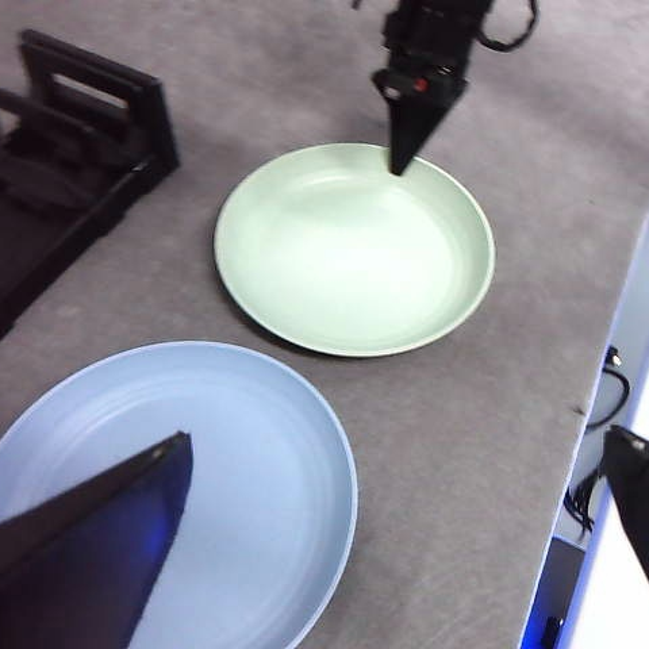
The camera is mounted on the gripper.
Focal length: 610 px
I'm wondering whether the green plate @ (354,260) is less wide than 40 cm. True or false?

True

